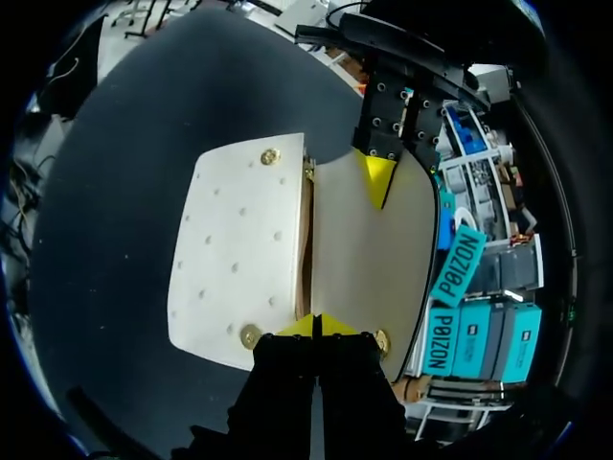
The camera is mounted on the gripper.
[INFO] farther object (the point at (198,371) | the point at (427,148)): The point at (198,371)
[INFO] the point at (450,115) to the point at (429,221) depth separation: 85.4 inches
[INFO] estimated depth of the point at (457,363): 24.8 inches
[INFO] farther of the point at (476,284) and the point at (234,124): The point at (476,284)
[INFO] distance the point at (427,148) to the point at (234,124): 10.5 inches
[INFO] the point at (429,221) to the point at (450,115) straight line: 140.2 inches
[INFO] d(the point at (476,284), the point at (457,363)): 18.7 inches
